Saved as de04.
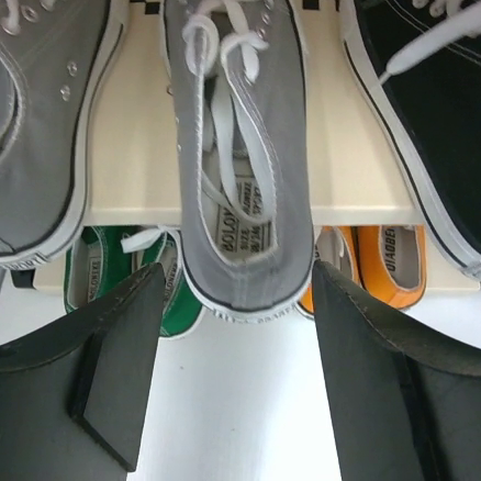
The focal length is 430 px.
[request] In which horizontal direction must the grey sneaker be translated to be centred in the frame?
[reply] Right
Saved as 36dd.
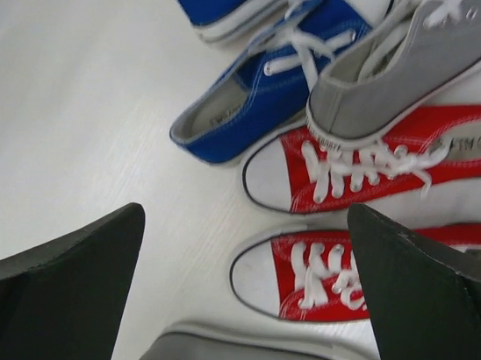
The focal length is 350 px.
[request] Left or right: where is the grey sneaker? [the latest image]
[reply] Right
